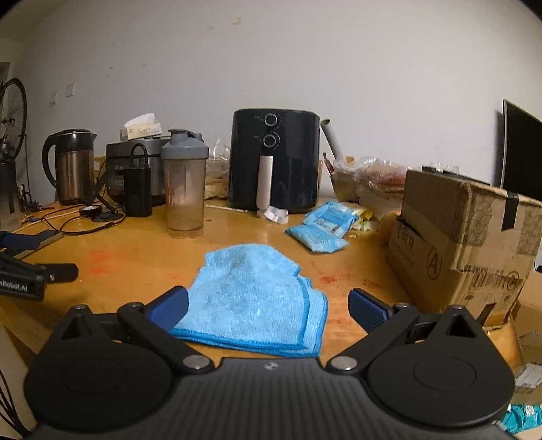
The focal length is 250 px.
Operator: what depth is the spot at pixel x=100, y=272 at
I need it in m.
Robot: 0.310
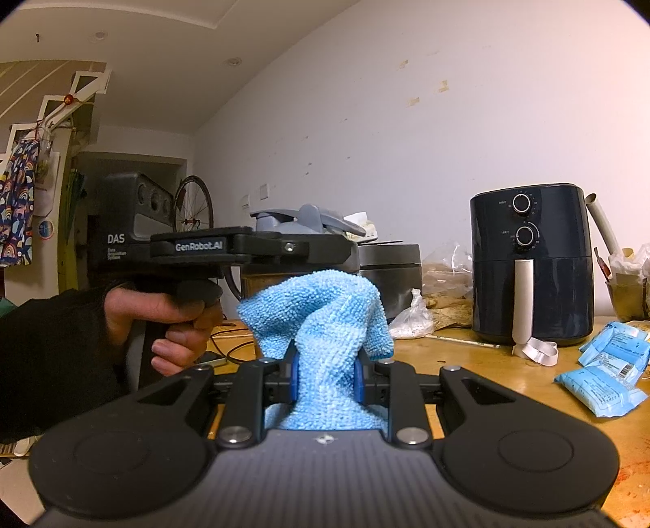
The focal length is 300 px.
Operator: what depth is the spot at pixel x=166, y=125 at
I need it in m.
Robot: 2.299
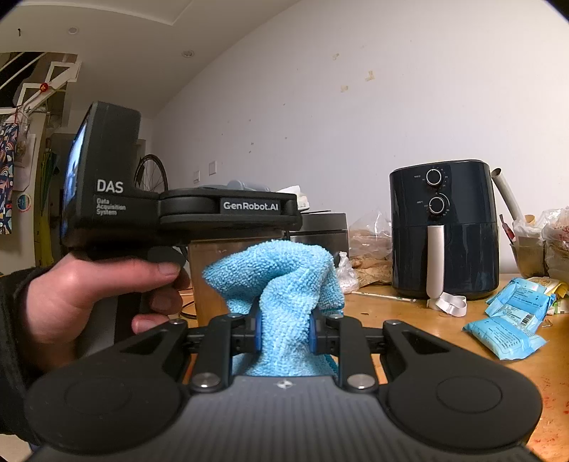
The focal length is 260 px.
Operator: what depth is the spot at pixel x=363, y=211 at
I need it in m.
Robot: 1.041
